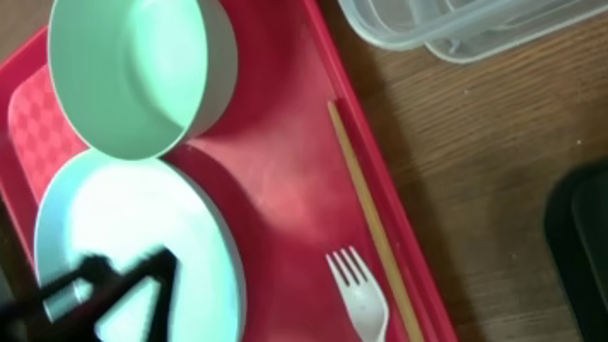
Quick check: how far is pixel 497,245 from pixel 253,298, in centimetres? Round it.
About 16 centimetres
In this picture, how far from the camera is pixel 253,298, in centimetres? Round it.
About 35 centimetres
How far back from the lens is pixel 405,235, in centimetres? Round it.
About 29 centimetres
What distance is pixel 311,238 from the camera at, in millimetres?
About 327 millimetres
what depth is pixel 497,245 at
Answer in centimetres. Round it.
About 28 centimetres
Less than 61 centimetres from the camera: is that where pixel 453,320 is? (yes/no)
Yes
